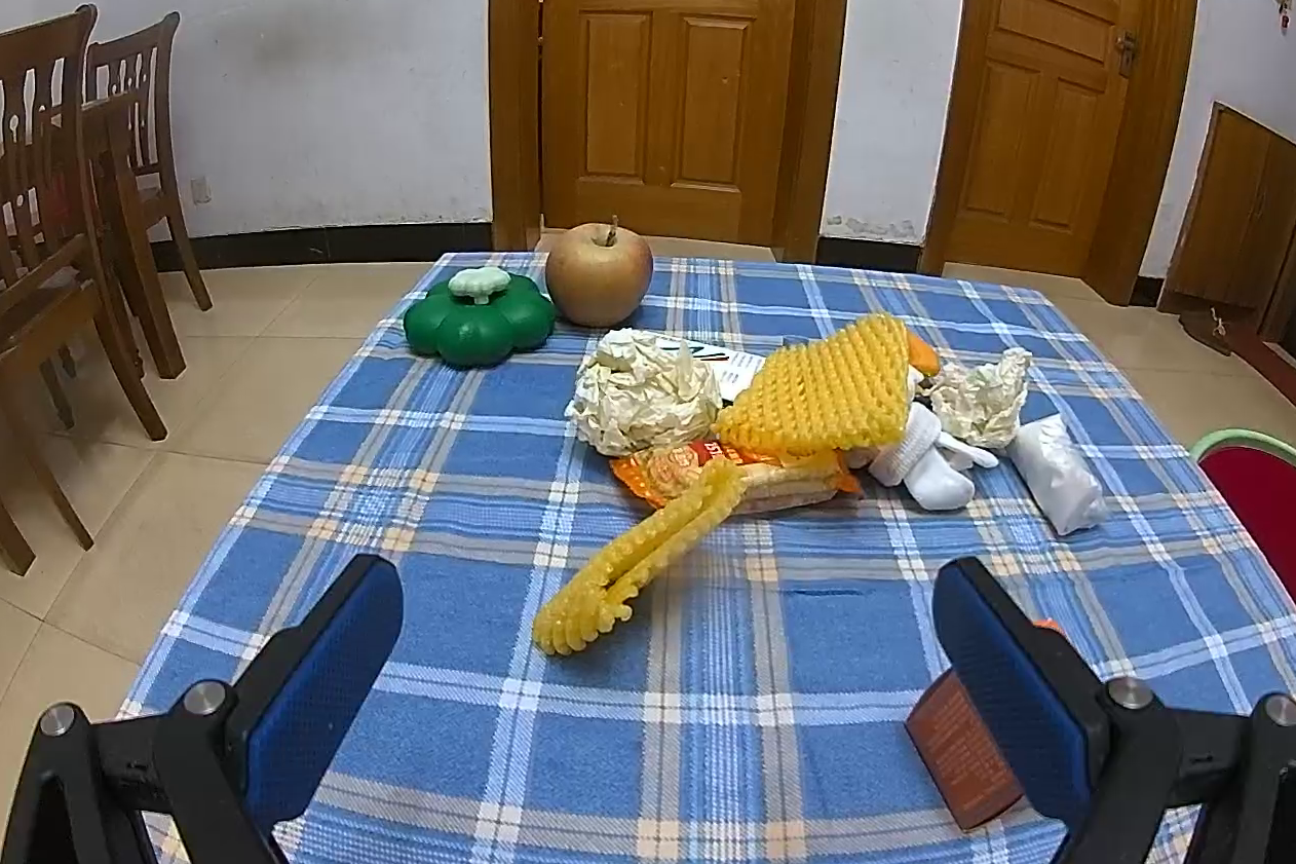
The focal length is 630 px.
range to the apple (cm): 38.3
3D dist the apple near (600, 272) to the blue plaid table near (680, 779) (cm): 29.1
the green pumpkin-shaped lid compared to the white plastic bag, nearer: white plastic bag
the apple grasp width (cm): 6.8
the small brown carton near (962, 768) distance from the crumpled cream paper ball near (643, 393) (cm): 20.2
